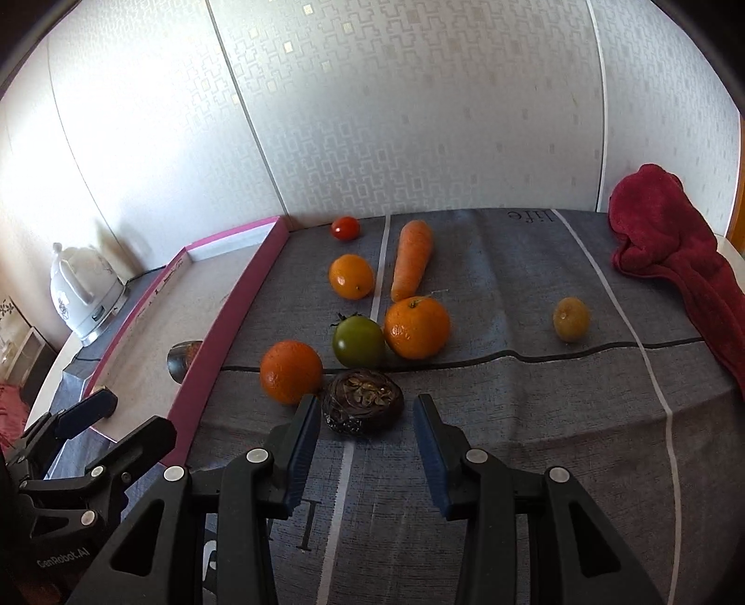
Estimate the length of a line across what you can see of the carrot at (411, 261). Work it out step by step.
Physical size ≈ 2.3 cm
Edges: (396, 259), (426, 264)
Size in pixels = √((426 − 396)² + (264 − 259)²) = 30 px
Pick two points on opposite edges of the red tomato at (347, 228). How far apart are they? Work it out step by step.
Physical size ≈ 3.0 cm
Edges: (330, 228), (359, 228)
Size in pixels = 359 − 330 = 29 px
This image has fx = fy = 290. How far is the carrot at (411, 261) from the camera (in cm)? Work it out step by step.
Distance from the camera = focal length × physical size ÷ size in pixels = 290 × 2.3 ÷ 30 = 22.2 cm
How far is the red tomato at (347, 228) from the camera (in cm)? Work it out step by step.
Distance from the camera = focal length × physical size ÷ size in pixels = 290 × 3.0 ÷ 29 = 30.0 cm
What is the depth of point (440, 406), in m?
0.149
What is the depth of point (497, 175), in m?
0.252
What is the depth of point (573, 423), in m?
0.116
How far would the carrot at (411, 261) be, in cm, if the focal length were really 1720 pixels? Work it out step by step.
Distance from the camera = focal length × physical size ÷ size in pixels = 1720 × 2.3 ÷ 30 = 131.9 cm
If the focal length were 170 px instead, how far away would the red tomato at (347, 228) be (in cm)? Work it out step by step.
Distance from the camera = focal length × physical size ÷ size in pixels = 170 × 3.0 ÷ 29 = 17.6 cm
